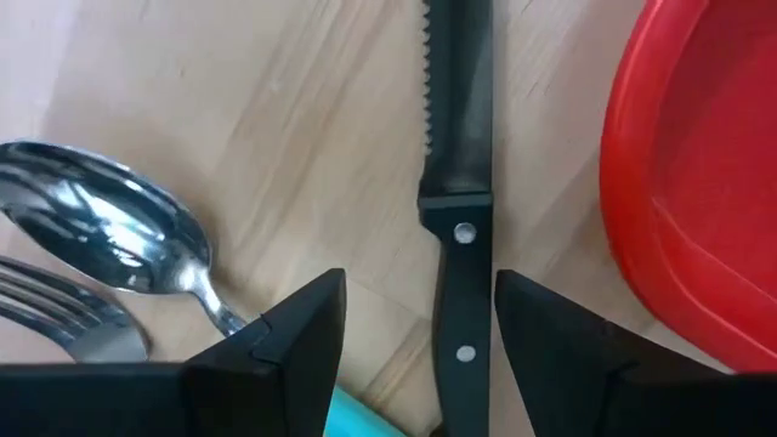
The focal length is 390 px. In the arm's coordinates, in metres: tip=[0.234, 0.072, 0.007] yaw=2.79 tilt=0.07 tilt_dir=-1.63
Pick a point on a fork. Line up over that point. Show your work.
Fork: at (49, 318)
Where the gripper would land: (425, 273)
Gap right in the picture ≈ -0.116 m
Gap up in the picture ≈ -0.013 m
Picture right, in the arm's axes = (cos(yaw), sin(yaw)) = (cos(2.79), sin(2.79)) = (-0.939, 0.344)
Picture up, in the arm's axes = (-sin(yaw), cos(yaw)) = (-0.344, -0.939)
Move = gap right × picture right + gap up × picture up = -0.116 × (-0.939, 0.344) + (-0.013) × (-0.344, -0.939) = (0.113, -0.028) m
New position = tip + move = (0.234, 0.072) + (0.113, -0.028) = (0.347, 0.044) m
Distance to move = √(0.113² + (-0.028)²) = 0.116 m
Lined up already (within 0.02 m)? 0.116 ≥ 0.02, so no
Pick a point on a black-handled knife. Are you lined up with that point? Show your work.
Black-handled knife: at (464, 305)
Where the gripper would land: (425, 273)
Gap right in the picture ≈ 0.011 m
Gap up in the picture ≈ -0.007 m
Picture right, in the arm's axes = (cos(yaw), sin(yaw)) = (cos(2.79), sin(2.79)) = (-0.939, 0.344)
Picture up, in the arm's axes = (-sin(yaw), cos(yaw)) = (-0.344, -0.939)
Move = gap right × picture right + gap up × picture up = 0.011 × (-0.939, 0.344) + (-0.007) × (-0.344, -0.939) = (-0.008, 0.010) m
New position = tip + move = (0.234, 0.072) + (-0.008, 0.010) = (0.226, 0.082) m
Distance to move = √((-0.008)² + 0.010²) = 0.013 m
Lined up (within 0.02 m)? 0.013 < 0.02, so yes
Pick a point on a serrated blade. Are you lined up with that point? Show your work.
Serrated blade: at (455, 97)
Where the gripper would land: (425, 273)
Gap right in the picture ≈ 0.007 m
Gap up in the picture ≈ 0.051 m
Picture right, in the arm's axes = (cos(yaw), sin(yaw)) = (cos(2.79), sin(2.79)) = (-0.939, 0.344)
Picture up, in the arm's axes = (-sin(yaw), cos(yaw)) = (-0.344, -0.939)
Move = gap right × picture right + gap up × picture up = 0.007 × (-0.939, 0.344) + 0.051 × (-0.344, -0.939) = (-0.024, -0.045) m
New position = tip + move = (0.234, 0.072) + (-0.024, -0.045) = (0.210, 0.027) m
Distance to move = √((-0.024)² + (-0.045)²) = 0.051 m
Lined up (within 0.02 m)? 0.051 ≥ 0.02, so no
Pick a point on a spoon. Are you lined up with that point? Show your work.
Spoon: at (111, 237)
Where the gripper would land: (425, 273)
Gap right in the picture ≈ -0.085 m
Gap up in the picture ≈ 0.016 m
Picture right, in the arm's axes = (cos(yaw), sin(yaw)) = (cos(2.79), sin(2.79)) = (-0.939, 0.344)
Picture up, in the arm's axes = (-sin(yaw), cos(yaw)) = (-0.344, -0.939)
Move = gap right × picture right + gap up × picture up = -0.085 × (-0.939, 0.344) + 0.016 × (-0.344, -0.939) = (0.074, -0.044) m
New position = tip + move = (0.234, 0.072) + (0.074, -0.044) = (0.308, 0.028) m
Distance to move = √(0.074² + (-0.044)²) = 0.086 m
Lined up (within 0.02 m)? 0.086 ≥ 0.02, so no
